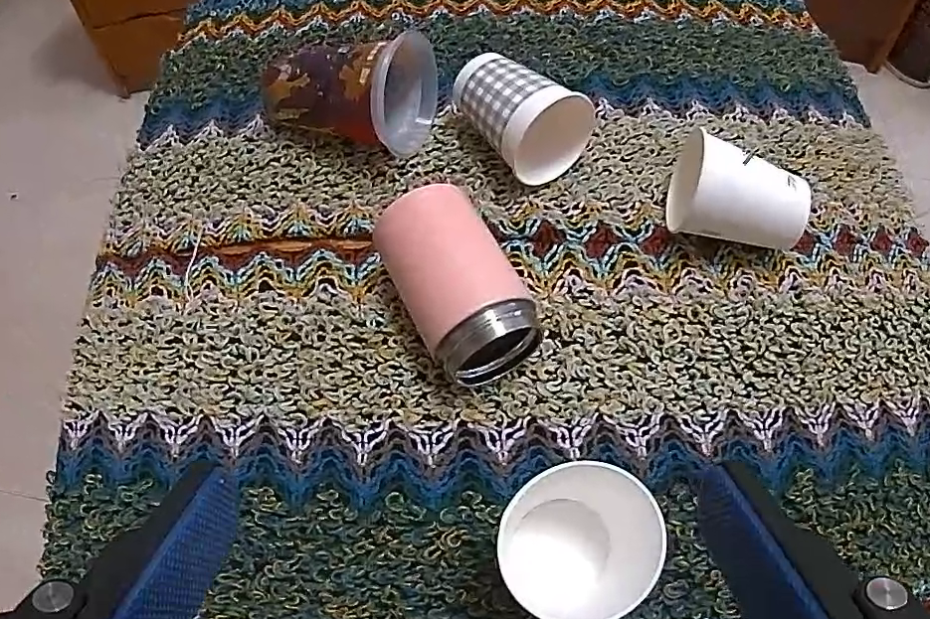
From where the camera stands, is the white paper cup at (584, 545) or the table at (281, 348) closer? white paper cup
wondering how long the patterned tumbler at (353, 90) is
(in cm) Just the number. 13.2
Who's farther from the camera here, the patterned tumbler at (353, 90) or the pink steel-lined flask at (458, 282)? patterned tumbler
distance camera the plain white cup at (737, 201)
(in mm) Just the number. 351
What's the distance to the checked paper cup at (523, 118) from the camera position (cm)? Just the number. 37.2
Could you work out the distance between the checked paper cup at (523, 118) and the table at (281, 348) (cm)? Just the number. 20.9
